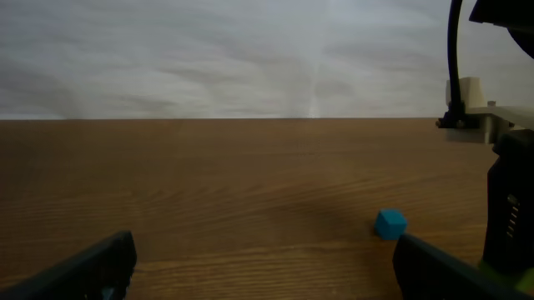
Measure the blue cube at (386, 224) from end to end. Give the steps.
Actual size ≈ 3.7 cm
Opposite edges: (375, 224), (406, 224)
Size in the image = 406 - 375 = 31 px
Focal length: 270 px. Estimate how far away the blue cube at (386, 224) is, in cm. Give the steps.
Depth = focal length · actual size / size in the image = 270 · 3.7 / 31 = 32.2 cm
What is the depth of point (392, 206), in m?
0.399
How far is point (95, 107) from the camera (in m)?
0.577
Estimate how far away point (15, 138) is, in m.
0.491
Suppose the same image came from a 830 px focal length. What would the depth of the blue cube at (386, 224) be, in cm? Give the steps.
Depth = focal length · actual size / size in the image = 830 · 3.7 / 31 = 99.1 cm
